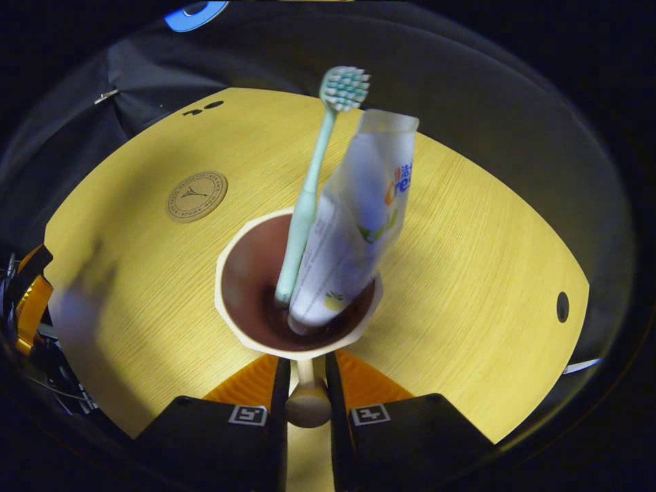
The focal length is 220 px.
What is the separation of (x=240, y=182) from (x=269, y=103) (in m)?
0.28

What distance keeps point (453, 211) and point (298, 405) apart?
0.828ft

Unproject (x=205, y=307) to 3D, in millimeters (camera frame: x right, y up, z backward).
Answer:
(-115, -67, -178)

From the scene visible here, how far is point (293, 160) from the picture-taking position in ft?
0.87

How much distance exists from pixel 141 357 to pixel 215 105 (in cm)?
60.9

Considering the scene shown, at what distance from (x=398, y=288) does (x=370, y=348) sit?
0.06 metres

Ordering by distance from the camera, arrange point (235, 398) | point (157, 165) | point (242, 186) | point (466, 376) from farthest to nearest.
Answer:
point (157, 165)
point (242, 186)
point (466, 376)
point (235, 398)

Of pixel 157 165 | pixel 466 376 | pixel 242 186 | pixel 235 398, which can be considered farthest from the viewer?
pixel 157 165

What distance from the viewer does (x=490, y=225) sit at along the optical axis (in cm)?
21.6

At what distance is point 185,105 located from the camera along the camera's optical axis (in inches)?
17.40

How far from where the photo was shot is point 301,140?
28.7 centimetres

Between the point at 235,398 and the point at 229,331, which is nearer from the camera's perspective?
the point at 235,398

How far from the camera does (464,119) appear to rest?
8.46 inches

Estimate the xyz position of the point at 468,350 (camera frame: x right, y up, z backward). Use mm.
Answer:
(137, -108, -154)

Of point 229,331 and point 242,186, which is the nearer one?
point 229,331

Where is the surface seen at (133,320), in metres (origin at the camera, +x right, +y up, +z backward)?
(-0.221, -0.097, -0.164)

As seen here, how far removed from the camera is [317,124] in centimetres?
30.7

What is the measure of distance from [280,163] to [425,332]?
0.27 m

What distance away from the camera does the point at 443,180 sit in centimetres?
24.7

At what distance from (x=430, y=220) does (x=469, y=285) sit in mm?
88

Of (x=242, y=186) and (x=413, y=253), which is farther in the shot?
(x=242, y=186)

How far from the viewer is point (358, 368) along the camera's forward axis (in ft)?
0.35

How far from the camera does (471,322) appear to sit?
0.17 m
